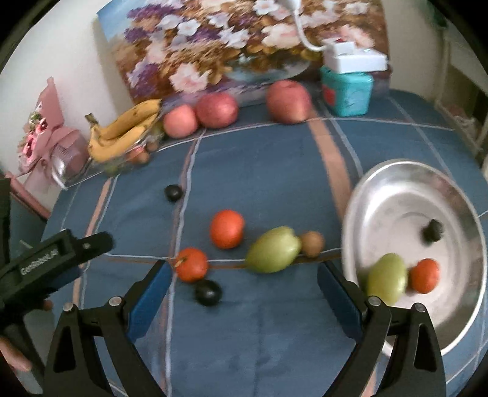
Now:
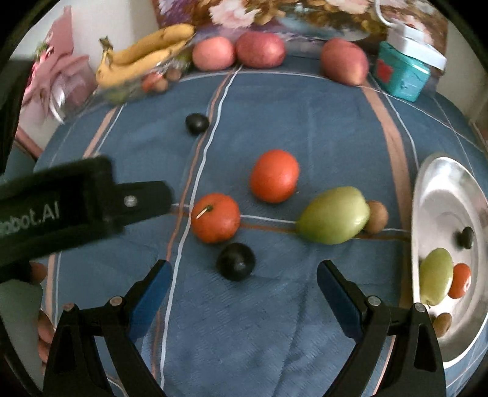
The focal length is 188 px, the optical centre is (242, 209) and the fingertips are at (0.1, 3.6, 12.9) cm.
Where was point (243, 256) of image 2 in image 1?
[211, 288]
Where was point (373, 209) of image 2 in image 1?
[304, 239]
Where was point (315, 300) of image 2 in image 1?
[270, 314]
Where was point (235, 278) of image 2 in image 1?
[209, 304]
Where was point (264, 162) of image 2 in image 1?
[217, 220]
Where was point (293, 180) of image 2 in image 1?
[239, 230]
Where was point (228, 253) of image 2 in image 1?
[199, 287]
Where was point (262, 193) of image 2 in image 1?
[218, 243]
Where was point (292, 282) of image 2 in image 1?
[249, 303]
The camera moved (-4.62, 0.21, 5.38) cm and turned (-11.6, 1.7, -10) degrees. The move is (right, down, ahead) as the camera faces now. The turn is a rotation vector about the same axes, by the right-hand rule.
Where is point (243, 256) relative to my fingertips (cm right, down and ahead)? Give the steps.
Same point in image 1: (211, 288)
Lens distortion: too large to triangulate
Estimated depth ≈ 11.9 cm
Right of the camera = (x - centre x) · depth / focal length = (243 - 242) · 11.9 / 188 = 0.1 cm
Down from the camera = (y - centre y) · depth / focal length = (256 - 209) · 11.9 / 188 = 3.0 cm
From the fingertips = (right, down, depth) - fingertips = (0.1, 3.0, 11.9) - (0.1, 3.6, 12.9) = (0.0, -0.6, -1.0) cm
Between the fingers? yes
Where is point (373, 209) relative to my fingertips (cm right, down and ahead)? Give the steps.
Same point in image 1: (304, 239)
Lens distortion: too large to triangulate
Estimated depth ≈ 11.5 cm
Right of the camera ≈ 9.7 cm
Down from the camera ≈ 0.0 cm
From the fingertips = (right, down, depth) - fingertips = (9.7, 0.0, 11.5) - (0.1, 3.6, 12.9) = (9.6, -3.6, -1.4) cm
Between the fingers? no
